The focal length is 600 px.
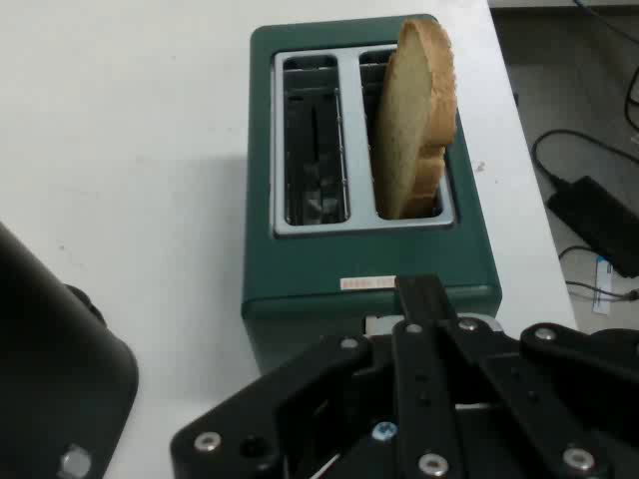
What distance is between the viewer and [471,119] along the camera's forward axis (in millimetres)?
569

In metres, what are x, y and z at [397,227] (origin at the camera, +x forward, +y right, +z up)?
(0.322, 0.041, 0.006)

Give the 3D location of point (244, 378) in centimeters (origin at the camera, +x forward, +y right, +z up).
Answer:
(44.4, -5.6, -10.3)

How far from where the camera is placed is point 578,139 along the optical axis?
60.28 inches

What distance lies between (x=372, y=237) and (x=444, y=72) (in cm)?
9.0

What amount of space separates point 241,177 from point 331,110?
0.155 m

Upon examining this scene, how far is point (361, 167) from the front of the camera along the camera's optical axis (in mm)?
346

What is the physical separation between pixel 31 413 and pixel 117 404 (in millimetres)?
97

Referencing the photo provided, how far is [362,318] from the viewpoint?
30.1 cm

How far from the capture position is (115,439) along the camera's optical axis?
0.415 metres

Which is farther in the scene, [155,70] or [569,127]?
[569,127]

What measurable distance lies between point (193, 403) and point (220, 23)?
1.399 ft

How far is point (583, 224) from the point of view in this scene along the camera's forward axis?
4.563 ft

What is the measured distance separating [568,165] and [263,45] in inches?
49.43

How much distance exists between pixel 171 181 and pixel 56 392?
25.6 centimetres

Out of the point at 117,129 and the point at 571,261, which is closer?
the point at 117,129

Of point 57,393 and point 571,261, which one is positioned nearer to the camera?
point 57,393

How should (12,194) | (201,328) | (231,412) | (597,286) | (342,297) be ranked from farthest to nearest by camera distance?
(597,286)
(12,194)
(201,328)
(342,297)
(231,412)

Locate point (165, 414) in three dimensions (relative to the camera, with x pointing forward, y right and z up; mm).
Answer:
(433, -110, -125)

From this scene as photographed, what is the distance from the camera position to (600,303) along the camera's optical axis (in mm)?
1335

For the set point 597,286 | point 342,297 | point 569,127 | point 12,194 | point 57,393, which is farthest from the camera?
point 569,127

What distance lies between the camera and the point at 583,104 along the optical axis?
5.227 ft

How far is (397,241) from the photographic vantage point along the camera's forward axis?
316 millimetres
